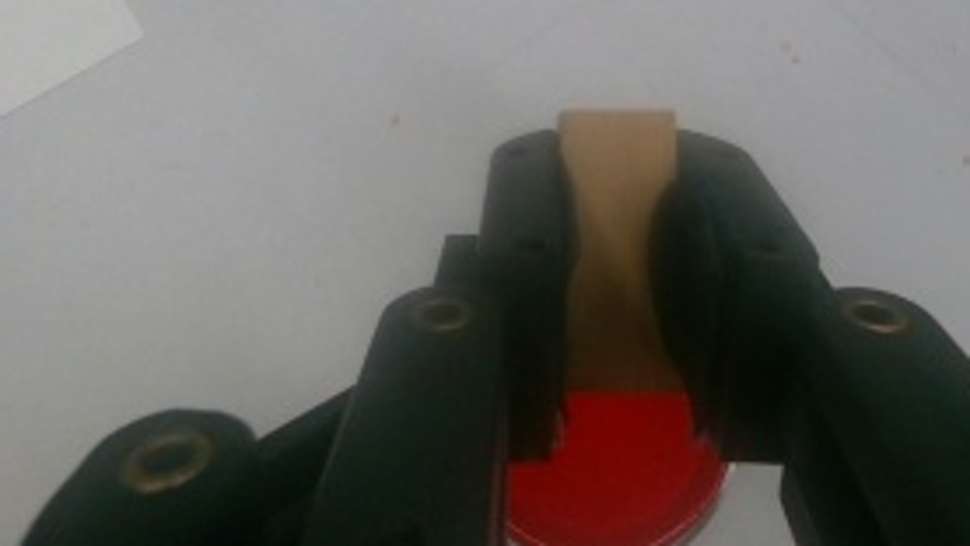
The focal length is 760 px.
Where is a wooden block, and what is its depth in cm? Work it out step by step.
Location: (618, 145)
Opposite edges: (617, 112), (624, 388)
Apparent span = sqrt((624 - 617)^2 + (388 - 112)^2) = 276 px
Actual span ≈ 3.5 cm
Distance from the camera = focal length * actual span / apparent span = 760 * 3.5 / 276 = 9.6 cm
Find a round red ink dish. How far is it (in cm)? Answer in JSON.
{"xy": [611, 505], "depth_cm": 18.6}
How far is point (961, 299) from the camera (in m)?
0.246
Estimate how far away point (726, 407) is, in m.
0.079
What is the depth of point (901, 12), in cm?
29.8
